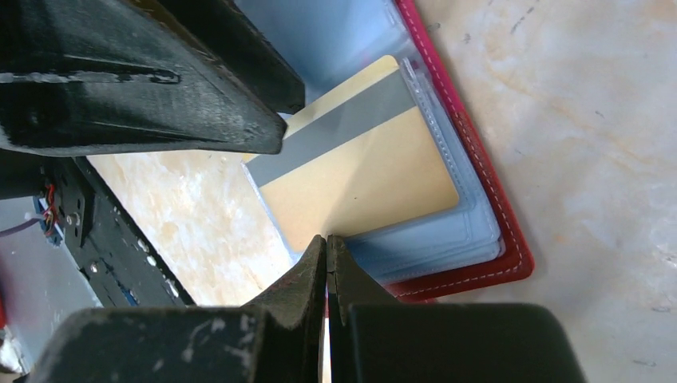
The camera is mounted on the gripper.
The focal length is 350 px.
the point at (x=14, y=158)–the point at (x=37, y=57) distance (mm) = 316
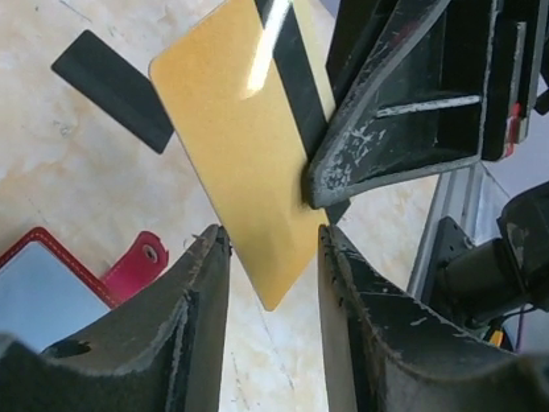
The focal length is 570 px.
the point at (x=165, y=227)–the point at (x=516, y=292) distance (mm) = 310
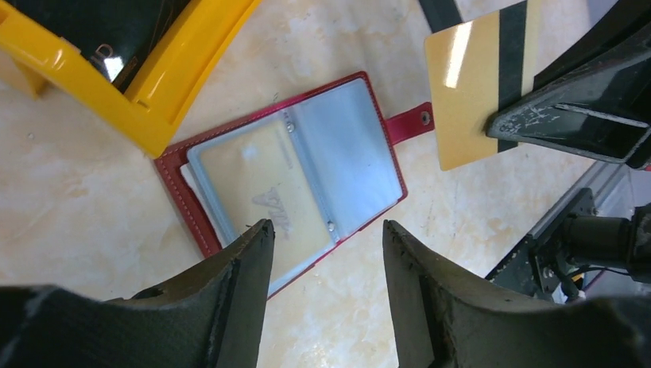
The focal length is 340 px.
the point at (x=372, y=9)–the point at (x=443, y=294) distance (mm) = 249
